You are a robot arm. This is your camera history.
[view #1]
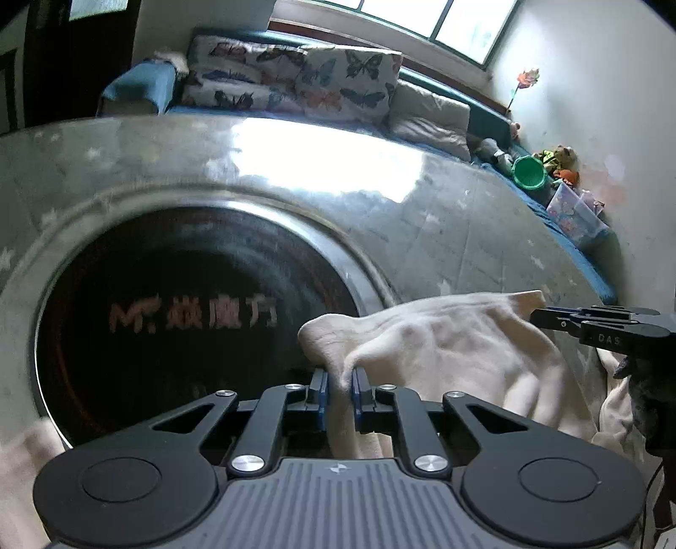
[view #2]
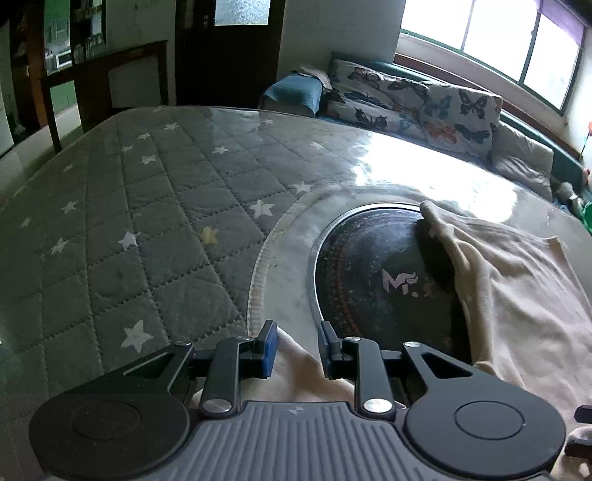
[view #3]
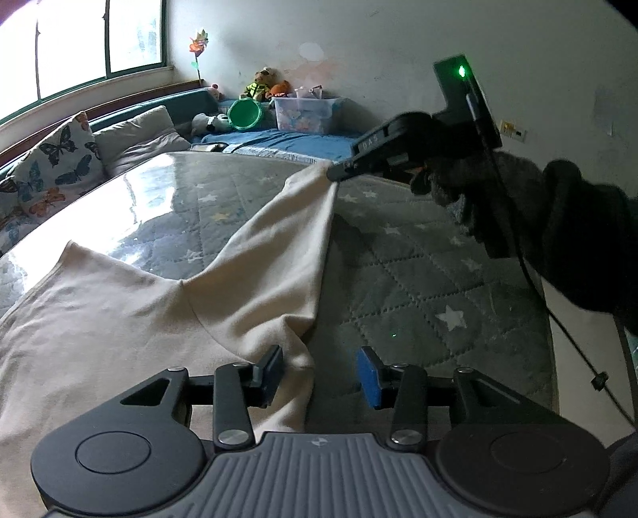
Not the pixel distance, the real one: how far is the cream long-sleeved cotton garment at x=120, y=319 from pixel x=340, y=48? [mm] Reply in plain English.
Somewhere around 2037 mm.
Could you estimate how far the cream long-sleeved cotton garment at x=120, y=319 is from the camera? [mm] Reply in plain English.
Around 190 mm.
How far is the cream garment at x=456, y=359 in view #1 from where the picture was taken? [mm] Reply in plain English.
Maybe 209 mm.
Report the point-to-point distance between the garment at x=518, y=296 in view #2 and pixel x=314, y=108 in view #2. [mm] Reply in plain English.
It's about 1189 mm.
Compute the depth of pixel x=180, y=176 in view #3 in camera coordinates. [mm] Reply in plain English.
Close to 429 mm.
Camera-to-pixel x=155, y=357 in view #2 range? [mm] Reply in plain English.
84 mm from the camera.
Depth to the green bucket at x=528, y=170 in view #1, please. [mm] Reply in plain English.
It's 1731 mm away.
